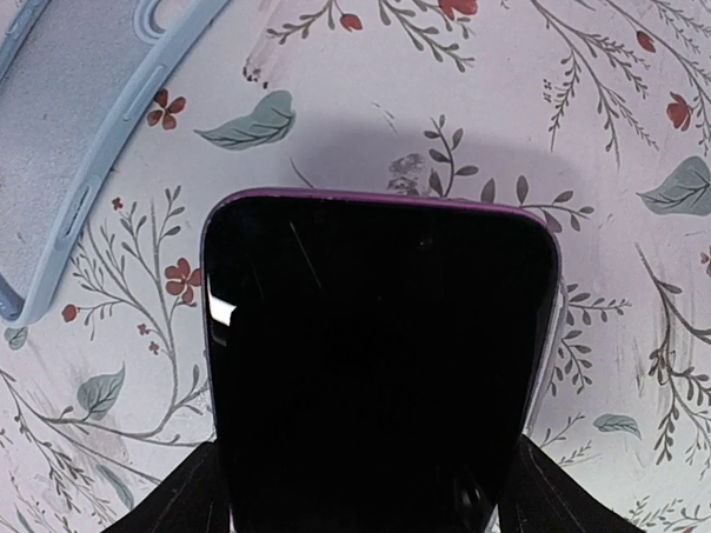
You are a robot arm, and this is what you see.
Input: How far from the camera would you say point 266,472 is?
Output: 8.5 cm
Input: How far from the camera would you say point 187,125 is?
Output: 10.1 cm
Input: How far from the camera would you say point 651,201 is?
Output: 9.6 cm
Input: How far from the camera would you say point 329,298 is?
Output: 7.2 cm
